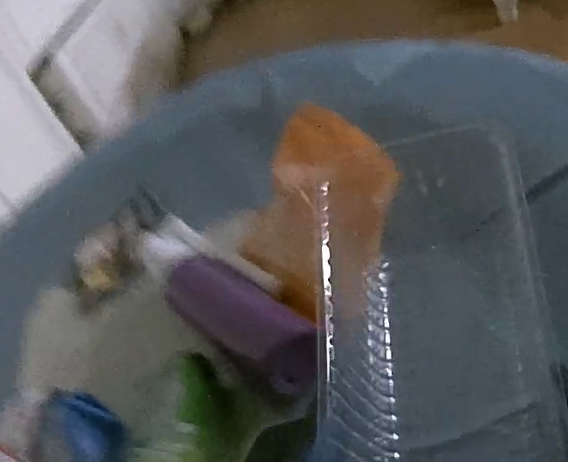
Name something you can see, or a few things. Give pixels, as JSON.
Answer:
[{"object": "clear plastic tray", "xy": [443, 414]}]

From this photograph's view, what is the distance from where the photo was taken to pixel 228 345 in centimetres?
16.0

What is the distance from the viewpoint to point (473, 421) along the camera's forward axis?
0.386 ft

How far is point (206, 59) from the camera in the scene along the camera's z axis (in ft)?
6.898

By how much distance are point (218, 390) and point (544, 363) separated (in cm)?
9.9

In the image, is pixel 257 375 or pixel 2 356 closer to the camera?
pixel 257 375

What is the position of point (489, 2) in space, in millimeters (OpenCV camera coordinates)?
(602, -736, 1429)

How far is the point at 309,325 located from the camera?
0.489ft

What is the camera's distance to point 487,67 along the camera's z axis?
20.4 cm

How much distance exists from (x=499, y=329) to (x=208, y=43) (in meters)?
2.310

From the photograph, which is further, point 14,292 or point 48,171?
point 48,171

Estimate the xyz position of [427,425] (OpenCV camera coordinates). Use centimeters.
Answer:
(3.5, 5.0, 12.2)

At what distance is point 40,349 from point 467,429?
217 mm

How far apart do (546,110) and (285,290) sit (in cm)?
11.5

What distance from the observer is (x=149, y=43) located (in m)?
1.693

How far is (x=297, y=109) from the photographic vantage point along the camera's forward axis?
0.253 meters

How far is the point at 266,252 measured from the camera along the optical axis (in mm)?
182
